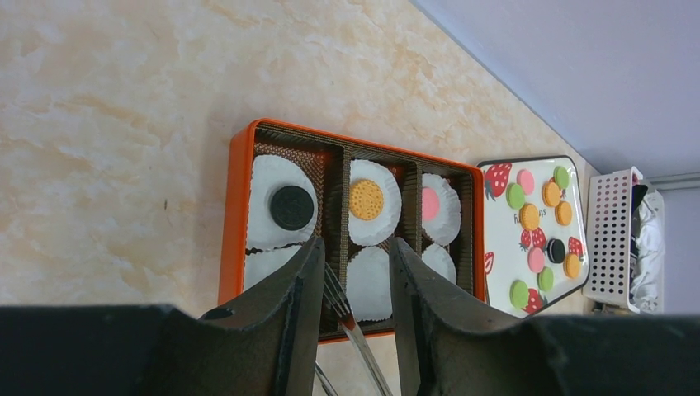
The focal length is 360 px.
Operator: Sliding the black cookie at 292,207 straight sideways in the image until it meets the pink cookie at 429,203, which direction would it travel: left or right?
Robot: right
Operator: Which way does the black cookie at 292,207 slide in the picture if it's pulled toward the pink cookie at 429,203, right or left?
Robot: right
